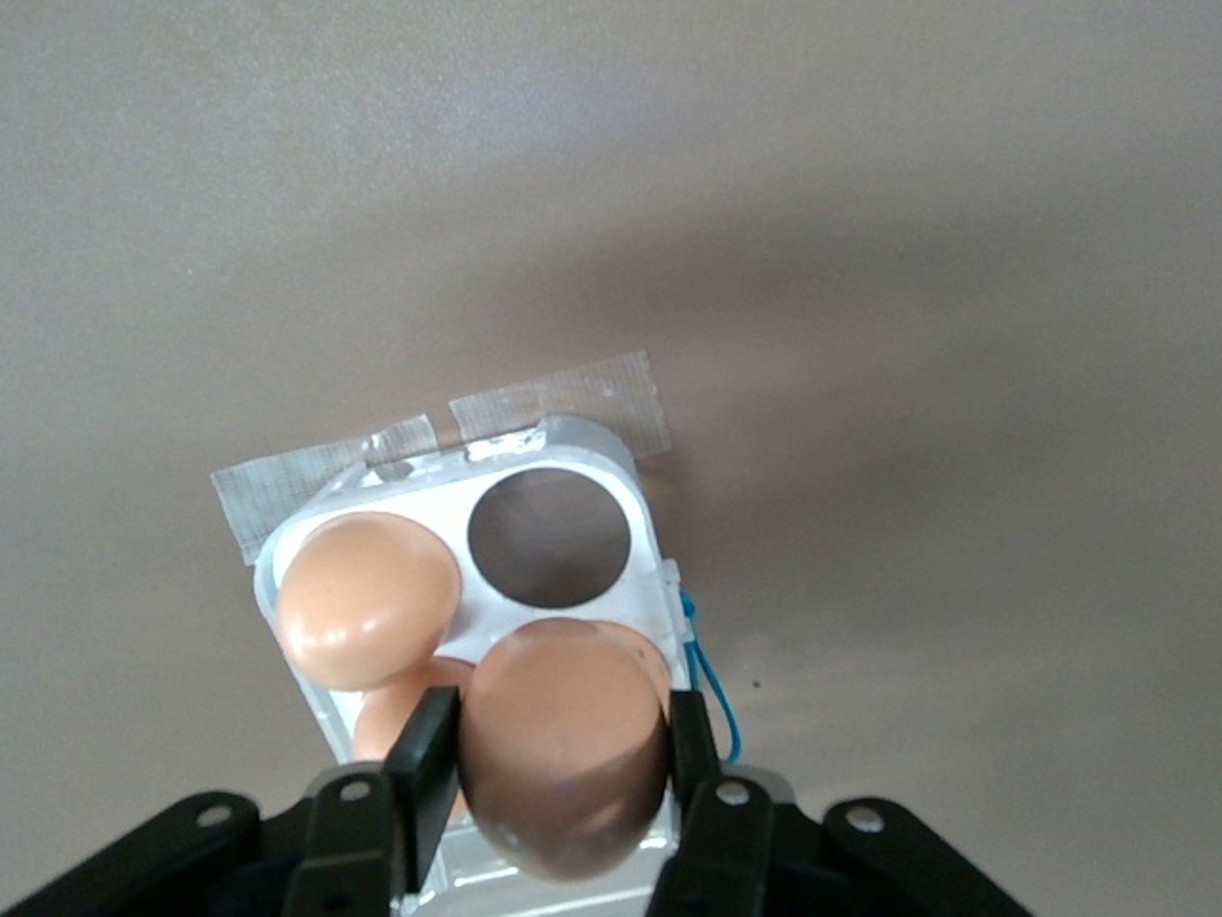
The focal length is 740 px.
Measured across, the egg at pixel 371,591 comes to 4 cm.
